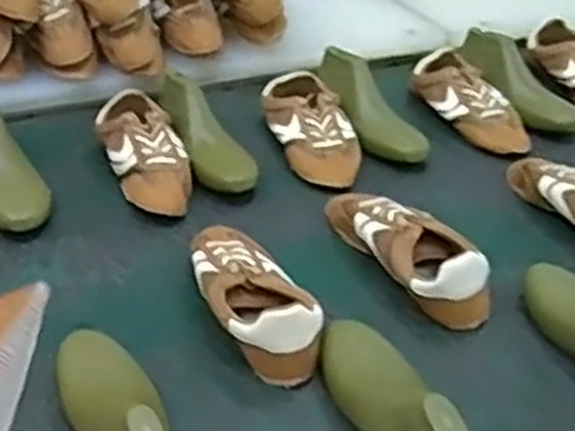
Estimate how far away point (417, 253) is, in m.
0.924
